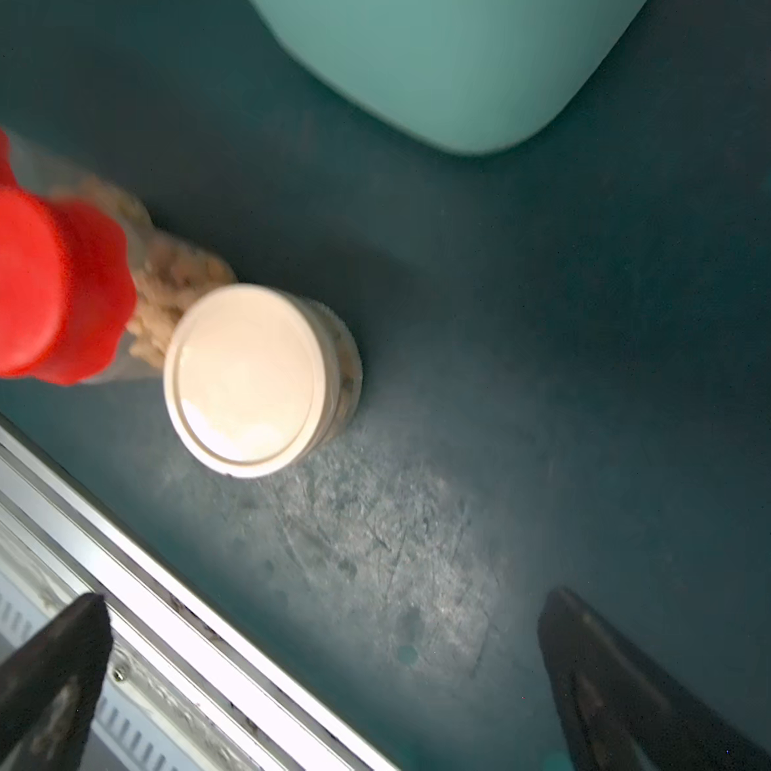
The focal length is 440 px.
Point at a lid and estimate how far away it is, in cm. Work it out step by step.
Pixel: (250, 400)
Edges: (196, 304), (297, 457)
Apparent span = sqrt((297 - 196)^2 + (457 - 304)^2) = 183 px
Real span: about 7.9 cm
Depth = focal length * real span / apparent span = 440 * 7.9 / 183 = 19.0 cm
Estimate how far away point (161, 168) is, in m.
0.305
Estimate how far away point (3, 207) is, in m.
0.165
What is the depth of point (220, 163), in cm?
29.0
